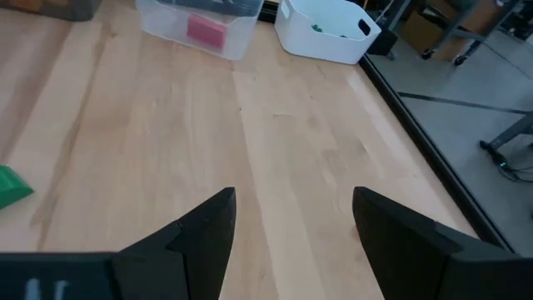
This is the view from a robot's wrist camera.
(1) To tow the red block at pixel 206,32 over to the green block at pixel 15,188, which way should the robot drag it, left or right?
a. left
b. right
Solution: a. left
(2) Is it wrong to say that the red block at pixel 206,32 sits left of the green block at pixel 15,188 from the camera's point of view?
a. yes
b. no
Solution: a. yes
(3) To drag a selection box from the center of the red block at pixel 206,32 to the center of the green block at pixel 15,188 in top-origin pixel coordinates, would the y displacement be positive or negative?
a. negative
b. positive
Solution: b. positive
